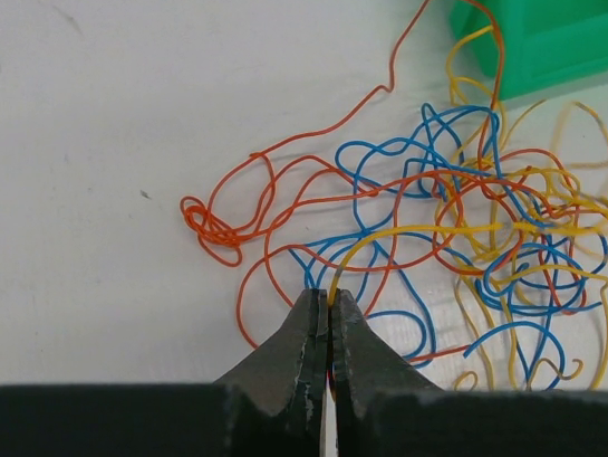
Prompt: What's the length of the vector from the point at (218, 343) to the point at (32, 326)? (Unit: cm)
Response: The point at (218, 343) and the point at (32, 326) are 9.8cm apart.

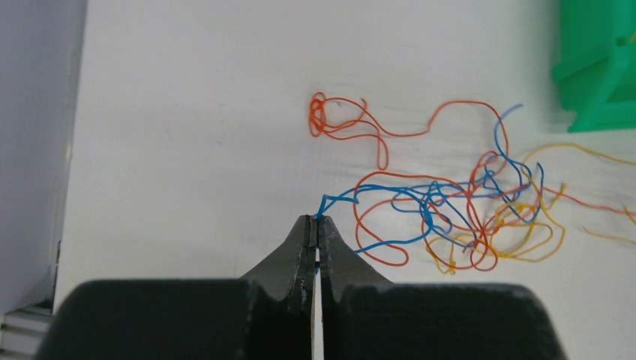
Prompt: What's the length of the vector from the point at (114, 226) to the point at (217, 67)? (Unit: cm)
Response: The point at (114, 226) and the point at (217, 67) are 21.4cm apart.

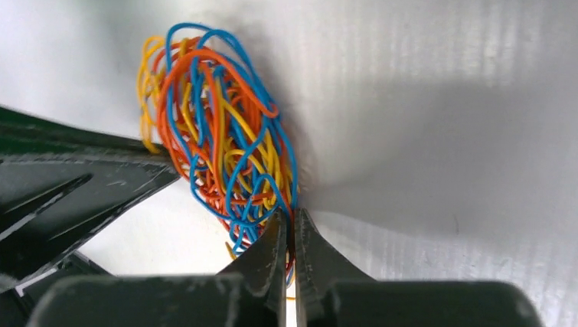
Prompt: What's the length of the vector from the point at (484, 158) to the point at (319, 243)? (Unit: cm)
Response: The point at (484, 158) and the point at (319, 243) are 6.0cm apart.

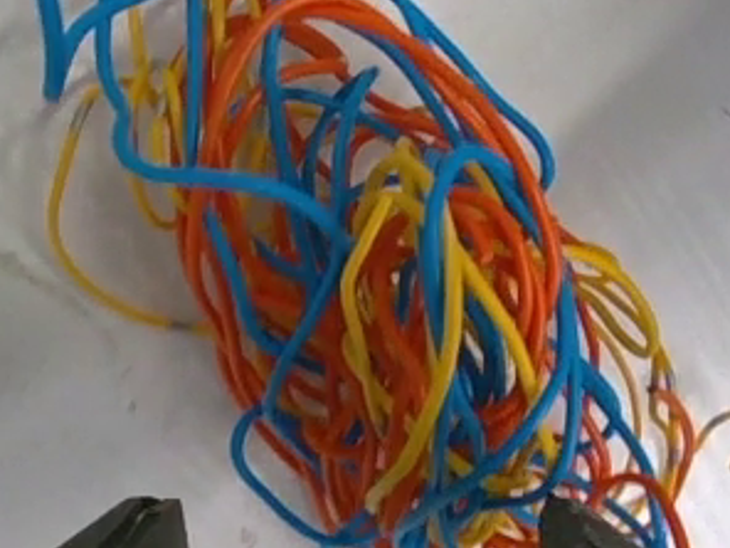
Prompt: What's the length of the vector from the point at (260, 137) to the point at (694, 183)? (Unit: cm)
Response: The point at (260, 137) and the point at (694, 183) are 8.5cm apart.

